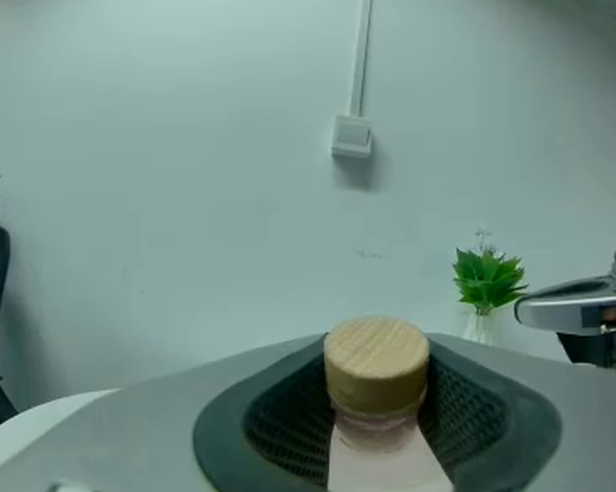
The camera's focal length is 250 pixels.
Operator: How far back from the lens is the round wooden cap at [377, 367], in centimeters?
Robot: Roughly 8.2 cm.
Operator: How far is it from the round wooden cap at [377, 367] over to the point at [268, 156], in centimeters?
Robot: Best guess: 55.5 cm.
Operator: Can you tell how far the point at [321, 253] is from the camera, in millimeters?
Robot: About 576 mm from the camera.
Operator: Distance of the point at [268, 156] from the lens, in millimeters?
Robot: 568 mm or so.
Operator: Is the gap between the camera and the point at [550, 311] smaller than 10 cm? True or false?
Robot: false
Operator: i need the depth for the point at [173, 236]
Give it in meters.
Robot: The depth is 0.588 m.
